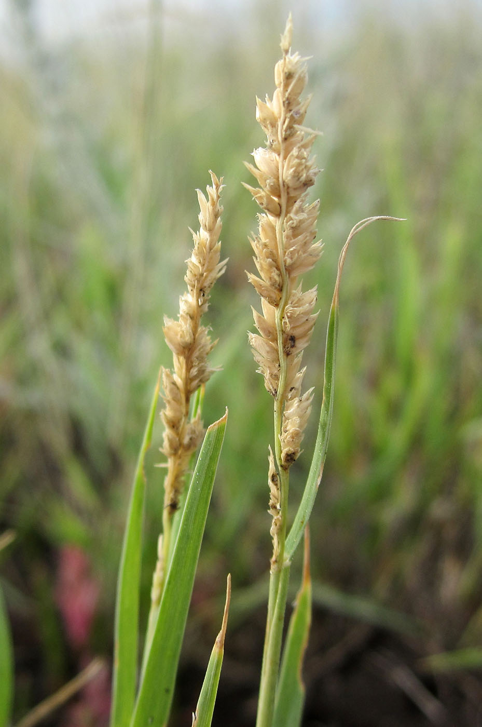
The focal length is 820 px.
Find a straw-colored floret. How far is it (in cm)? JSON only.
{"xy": [285, 246], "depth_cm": 12.2}
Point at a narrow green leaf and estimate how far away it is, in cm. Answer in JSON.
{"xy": [326, 405], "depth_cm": 13.4}
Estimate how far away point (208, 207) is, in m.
0.122
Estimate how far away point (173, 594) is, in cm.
14.5
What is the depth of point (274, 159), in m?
0.121
